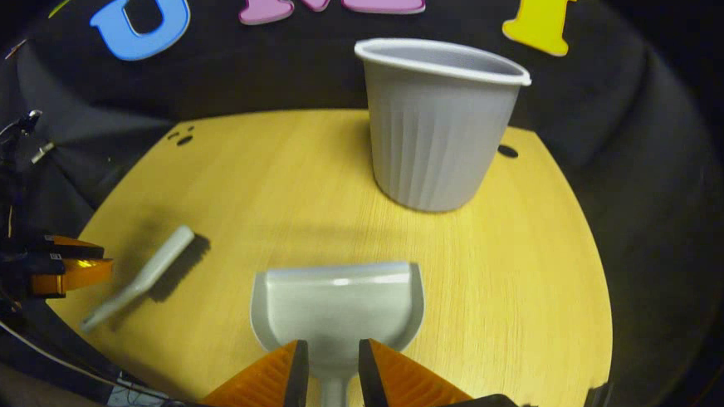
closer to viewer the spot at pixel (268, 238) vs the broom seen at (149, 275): The broom seen at (149, 275).
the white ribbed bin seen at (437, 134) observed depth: 29 centimeters.
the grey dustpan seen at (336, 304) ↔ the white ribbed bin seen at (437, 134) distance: 24 centimeters.
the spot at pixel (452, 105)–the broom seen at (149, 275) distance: 43 centimeters.
